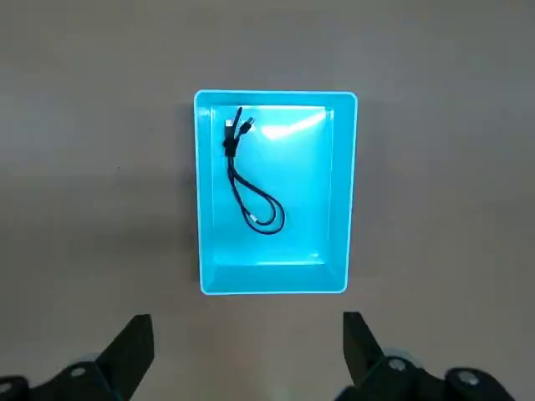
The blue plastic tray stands 8.7 cm high.
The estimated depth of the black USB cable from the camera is 57.1 cm.
